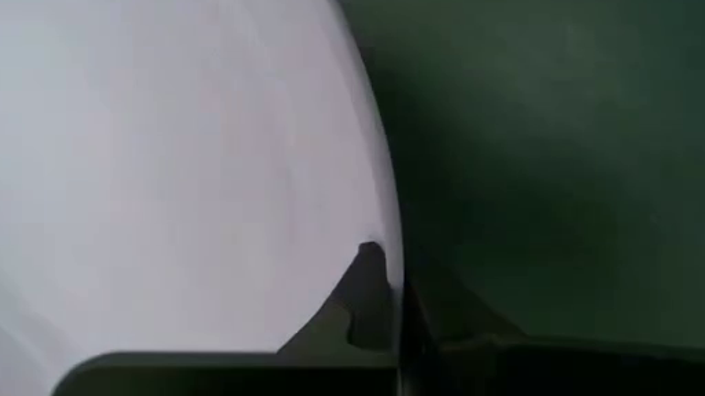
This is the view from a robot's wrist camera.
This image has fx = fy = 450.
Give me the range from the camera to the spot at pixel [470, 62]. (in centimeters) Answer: 19.3 centimetres
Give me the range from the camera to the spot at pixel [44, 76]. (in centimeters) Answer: 15.3 centimetres
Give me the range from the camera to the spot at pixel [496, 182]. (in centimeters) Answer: 19.3 centimetres
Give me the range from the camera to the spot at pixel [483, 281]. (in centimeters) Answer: 19.8 centimetres
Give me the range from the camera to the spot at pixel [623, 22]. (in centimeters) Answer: 17.0 centimetres
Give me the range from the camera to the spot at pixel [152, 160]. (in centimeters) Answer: 15.3 centimetres
